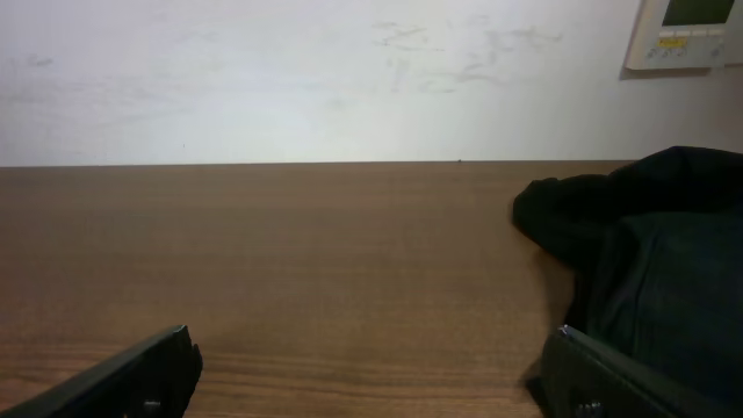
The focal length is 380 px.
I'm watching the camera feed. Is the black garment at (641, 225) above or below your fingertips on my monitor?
Above
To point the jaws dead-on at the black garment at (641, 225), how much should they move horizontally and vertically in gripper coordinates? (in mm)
Right by 208 mm; down by 60 mm
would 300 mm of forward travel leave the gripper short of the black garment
No
